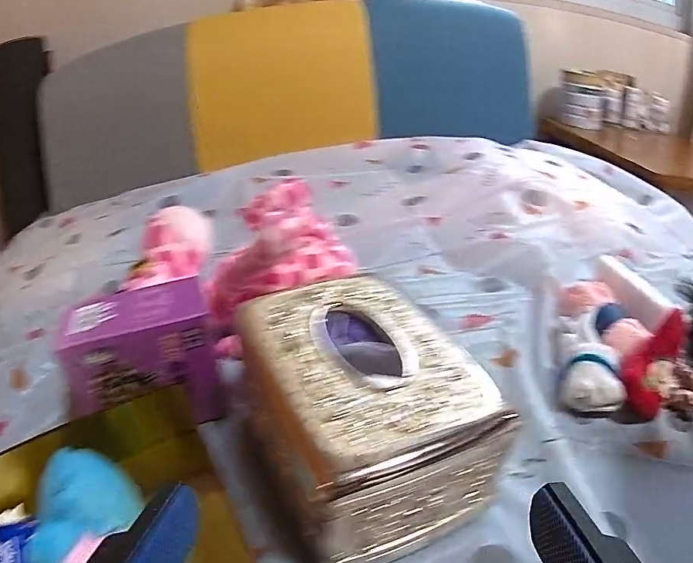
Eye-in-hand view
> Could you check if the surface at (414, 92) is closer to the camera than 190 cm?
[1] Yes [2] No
[1] Yes
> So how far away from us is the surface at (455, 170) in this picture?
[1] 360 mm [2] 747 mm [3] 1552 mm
[2] 747 mm
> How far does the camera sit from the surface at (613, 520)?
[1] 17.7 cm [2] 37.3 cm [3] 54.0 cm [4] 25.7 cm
[4] 25.7 cm
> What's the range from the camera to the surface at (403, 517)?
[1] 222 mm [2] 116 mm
[1] 222 mm
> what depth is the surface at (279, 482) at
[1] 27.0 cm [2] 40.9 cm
[1] 27.0 cm
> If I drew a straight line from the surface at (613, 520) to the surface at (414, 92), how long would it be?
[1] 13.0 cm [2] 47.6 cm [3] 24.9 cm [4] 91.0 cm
[4] 91.0 cm
